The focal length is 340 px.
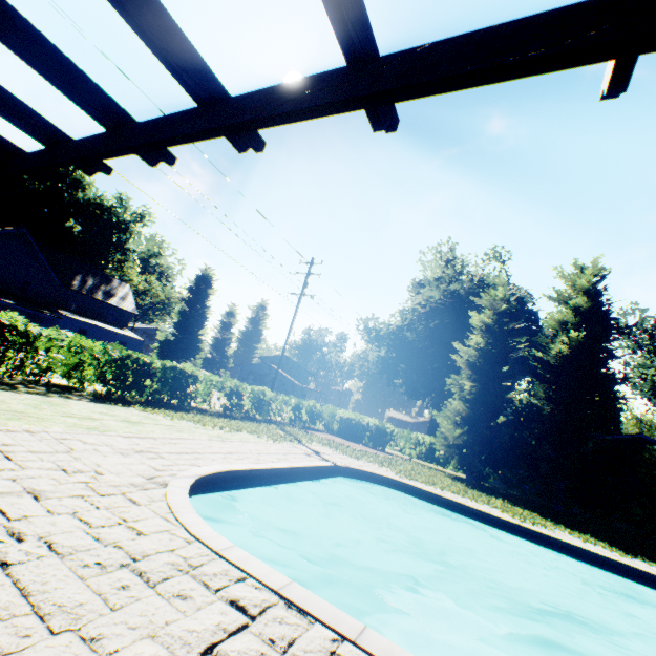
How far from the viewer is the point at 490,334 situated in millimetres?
20431

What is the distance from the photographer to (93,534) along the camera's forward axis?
3.42 metres

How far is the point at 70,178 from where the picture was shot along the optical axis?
5186 cm

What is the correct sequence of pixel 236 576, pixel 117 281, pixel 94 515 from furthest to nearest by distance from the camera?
1. pixel 117 281
2. pixel 94 515
3. pixel 236 576

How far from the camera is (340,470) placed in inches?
469

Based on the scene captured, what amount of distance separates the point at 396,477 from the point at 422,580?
3274 millimetres

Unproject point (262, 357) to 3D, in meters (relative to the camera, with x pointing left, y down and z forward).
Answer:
(14.70, 6.75, 76.23)

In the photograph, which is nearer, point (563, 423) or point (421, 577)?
point (421, 577)

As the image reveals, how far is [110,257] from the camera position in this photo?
2254 inches

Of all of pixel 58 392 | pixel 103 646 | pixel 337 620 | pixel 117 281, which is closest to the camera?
pixel 103 646

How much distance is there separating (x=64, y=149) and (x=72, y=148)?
0.12 meters

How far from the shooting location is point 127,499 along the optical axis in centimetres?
445

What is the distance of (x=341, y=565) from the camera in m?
11.2

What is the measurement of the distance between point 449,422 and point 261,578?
699 inches

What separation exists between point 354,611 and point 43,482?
815 centimetres

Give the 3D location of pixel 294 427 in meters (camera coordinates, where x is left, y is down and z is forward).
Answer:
(2.05, 6.14, 20.61)

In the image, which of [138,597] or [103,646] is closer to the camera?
[103,646]

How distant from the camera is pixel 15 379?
1036 cm

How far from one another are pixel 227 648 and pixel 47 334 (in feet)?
38.7

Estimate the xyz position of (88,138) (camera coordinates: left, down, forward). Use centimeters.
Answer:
(148, -117, 209)

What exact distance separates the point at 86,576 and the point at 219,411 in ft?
50.3

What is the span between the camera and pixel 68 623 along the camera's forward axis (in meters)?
2.29

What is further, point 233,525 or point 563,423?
point 563,423
